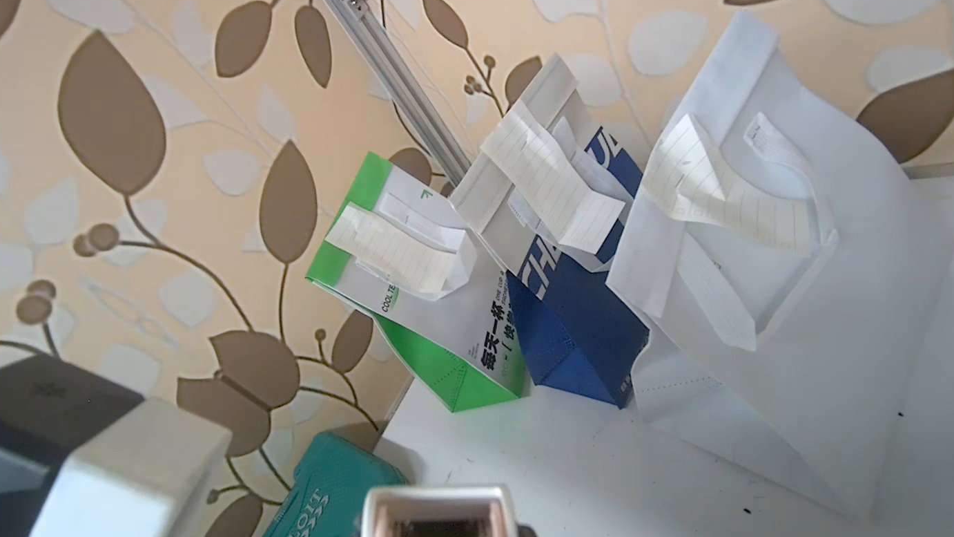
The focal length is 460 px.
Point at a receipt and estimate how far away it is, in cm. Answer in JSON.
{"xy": [695, 188], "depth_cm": 30.1}
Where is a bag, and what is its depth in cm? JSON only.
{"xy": [774, 375], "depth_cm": 29.2}
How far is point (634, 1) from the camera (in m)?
0.478
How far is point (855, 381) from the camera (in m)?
0.318
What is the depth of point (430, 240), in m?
0.550
